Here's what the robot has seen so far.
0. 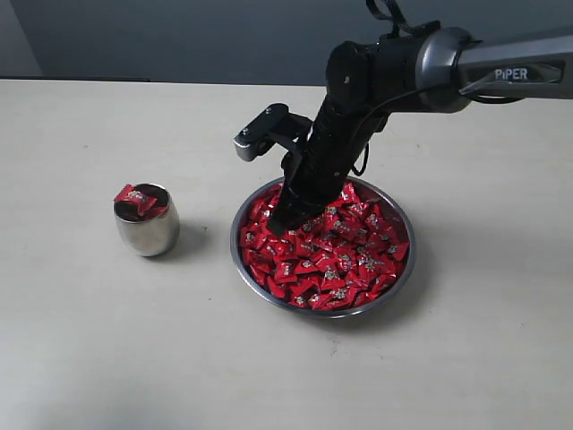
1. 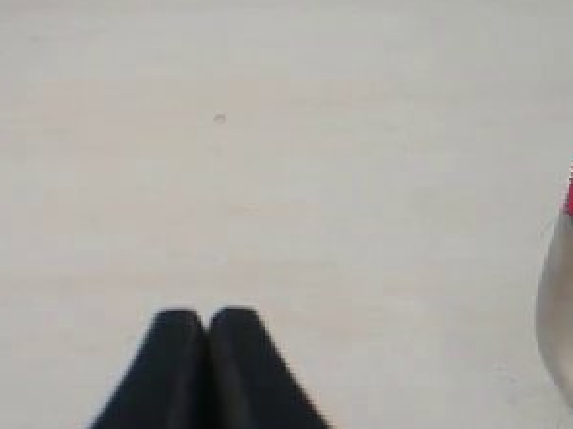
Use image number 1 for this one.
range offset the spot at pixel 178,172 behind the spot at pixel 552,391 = 11.4 centimetres.
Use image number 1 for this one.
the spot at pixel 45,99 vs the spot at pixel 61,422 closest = The spot at pixel 61,422.
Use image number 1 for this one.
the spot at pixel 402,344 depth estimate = 39.1 centimetres.
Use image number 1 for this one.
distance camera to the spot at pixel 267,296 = 41.1 centimetres.
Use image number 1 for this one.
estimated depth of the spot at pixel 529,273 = 42.7 centimetres.
